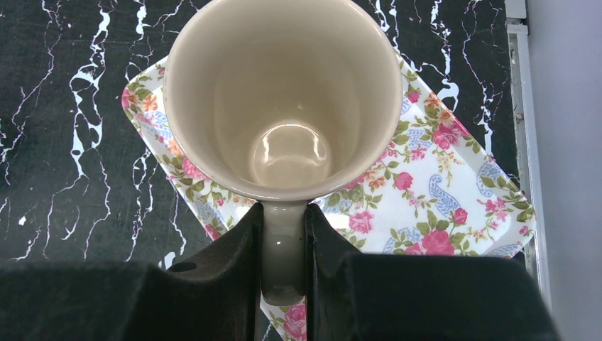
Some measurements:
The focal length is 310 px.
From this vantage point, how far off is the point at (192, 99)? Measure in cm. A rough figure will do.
Its depth is about 12cm.
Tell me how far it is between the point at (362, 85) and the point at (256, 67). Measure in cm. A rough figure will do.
Approximately 5cm.
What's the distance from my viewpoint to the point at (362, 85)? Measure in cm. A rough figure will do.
It's 14cm away.
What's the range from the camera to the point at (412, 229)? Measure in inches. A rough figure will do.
I'd estimate 10in.
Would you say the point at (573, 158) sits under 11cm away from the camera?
Nope.
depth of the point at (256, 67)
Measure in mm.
It's 148mm away.
